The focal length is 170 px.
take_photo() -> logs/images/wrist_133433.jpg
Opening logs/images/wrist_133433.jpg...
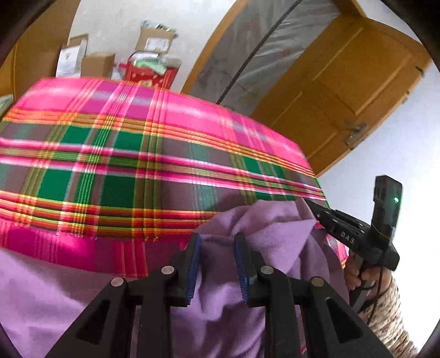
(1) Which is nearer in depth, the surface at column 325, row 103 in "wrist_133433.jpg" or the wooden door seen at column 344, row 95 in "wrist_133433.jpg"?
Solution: wooden door seen at column 344, row 95 in "wrist_133433.jpg"
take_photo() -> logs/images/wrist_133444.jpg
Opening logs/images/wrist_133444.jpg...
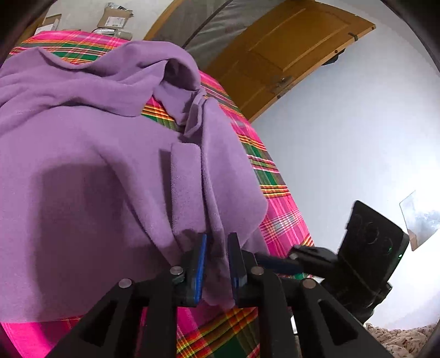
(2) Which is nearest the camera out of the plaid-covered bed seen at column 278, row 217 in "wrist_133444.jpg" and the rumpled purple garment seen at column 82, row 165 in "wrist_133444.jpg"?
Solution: rumpled purple garment
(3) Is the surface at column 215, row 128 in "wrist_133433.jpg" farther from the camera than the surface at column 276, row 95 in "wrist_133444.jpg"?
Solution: no
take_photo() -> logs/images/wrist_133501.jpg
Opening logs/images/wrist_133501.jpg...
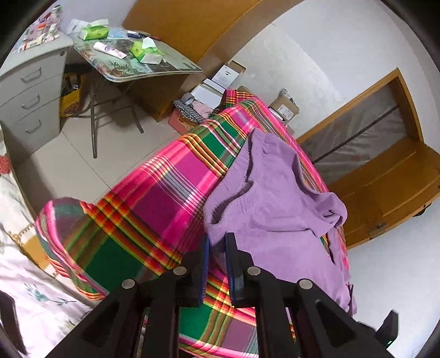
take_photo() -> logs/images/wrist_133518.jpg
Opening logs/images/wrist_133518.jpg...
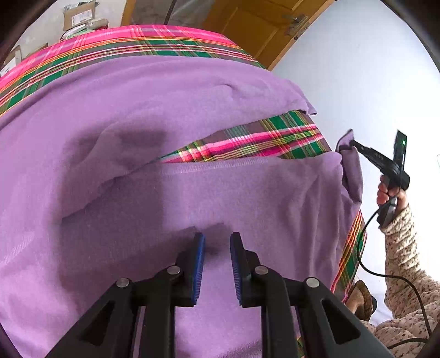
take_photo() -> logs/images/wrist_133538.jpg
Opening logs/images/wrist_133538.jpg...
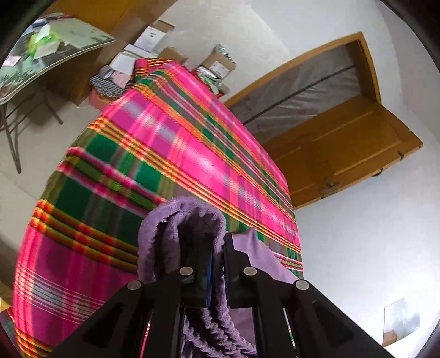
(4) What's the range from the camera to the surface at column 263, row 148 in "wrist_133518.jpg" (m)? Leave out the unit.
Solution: 0.205
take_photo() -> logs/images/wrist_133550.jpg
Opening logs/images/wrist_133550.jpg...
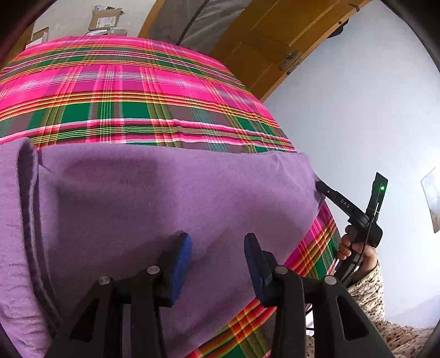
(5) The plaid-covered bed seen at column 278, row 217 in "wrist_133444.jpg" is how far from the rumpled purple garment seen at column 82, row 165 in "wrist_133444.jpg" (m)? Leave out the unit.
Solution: 0.306
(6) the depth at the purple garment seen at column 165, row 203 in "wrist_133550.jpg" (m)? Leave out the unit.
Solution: 0.127
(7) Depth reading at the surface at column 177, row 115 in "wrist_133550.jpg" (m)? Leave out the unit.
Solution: 0.210
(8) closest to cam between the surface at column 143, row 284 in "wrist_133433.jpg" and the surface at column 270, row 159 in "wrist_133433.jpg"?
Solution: surface at column 143, row 284 in "wrist_133433.jpg"
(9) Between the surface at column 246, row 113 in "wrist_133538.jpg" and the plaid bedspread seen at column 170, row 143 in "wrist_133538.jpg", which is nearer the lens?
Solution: plaid bedspread seen at column 170, row 143 in "wrist_133538.jpg"
